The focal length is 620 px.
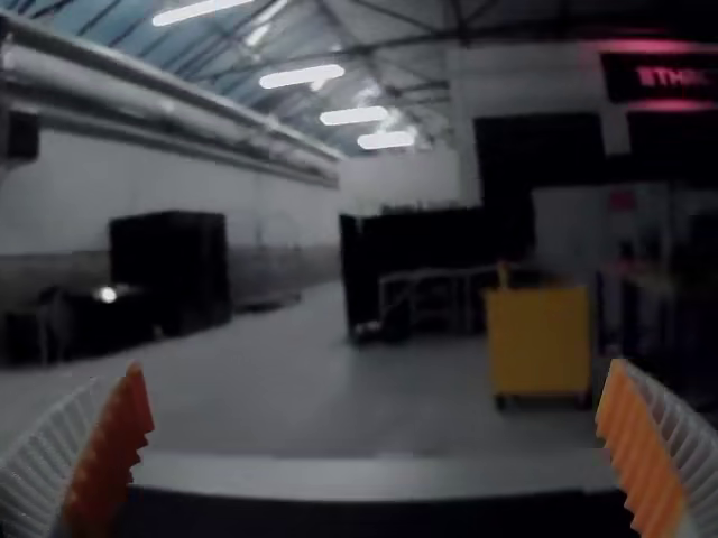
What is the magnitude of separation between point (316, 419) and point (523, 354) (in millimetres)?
1578

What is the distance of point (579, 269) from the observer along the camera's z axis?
569.6cm

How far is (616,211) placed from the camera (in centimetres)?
546.8

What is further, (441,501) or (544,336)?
(544,336)

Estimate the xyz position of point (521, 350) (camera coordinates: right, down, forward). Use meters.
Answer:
(1.131, 0.500, 4.434)

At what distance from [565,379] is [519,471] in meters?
3.390

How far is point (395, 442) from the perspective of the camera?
372.9 centimetres

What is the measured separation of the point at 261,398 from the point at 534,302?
228.7 centimetres

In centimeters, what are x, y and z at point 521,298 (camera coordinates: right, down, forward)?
(111.8, 11.8, 440.7)

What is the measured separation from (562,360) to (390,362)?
2.135 metres

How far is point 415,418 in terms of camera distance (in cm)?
420.5

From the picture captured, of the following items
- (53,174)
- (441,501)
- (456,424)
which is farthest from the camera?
(53,174)

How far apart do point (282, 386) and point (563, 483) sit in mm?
4458

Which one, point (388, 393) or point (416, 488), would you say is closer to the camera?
point (416, 488)

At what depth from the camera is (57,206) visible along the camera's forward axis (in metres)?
5.851

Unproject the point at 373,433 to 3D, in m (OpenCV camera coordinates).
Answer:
(0.035, 0.986, 3.957)

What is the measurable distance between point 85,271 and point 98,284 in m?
0.231

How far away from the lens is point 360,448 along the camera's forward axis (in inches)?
143.56

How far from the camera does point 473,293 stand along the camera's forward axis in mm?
6764

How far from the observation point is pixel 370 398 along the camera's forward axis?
15.766 feet

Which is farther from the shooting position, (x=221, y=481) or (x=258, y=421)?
(x=258, y=421)

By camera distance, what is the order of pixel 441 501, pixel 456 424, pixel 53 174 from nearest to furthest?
pixel 441 501 < pixel 456 424 < pixel 53 174

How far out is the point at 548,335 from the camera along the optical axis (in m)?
4.334
